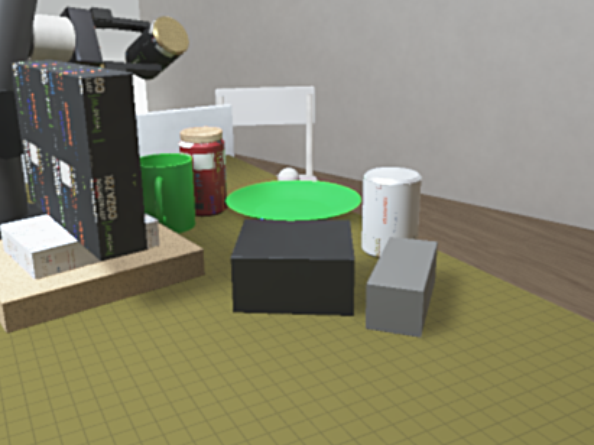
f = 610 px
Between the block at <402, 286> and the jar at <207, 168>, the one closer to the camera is the block.
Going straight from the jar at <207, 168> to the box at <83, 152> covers thirty-six centimetres.
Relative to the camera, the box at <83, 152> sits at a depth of sixty-one centimetres.
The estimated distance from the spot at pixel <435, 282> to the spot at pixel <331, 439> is thirty-two centimetres.
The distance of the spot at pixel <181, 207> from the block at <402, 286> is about forty-one centimetres.
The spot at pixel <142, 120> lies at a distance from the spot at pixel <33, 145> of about fifty-four centimetres.
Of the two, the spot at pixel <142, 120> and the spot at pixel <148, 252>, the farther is the spot at pixel <142, 120>.
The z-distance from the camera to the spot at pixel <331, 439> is forty-nine centimetres.
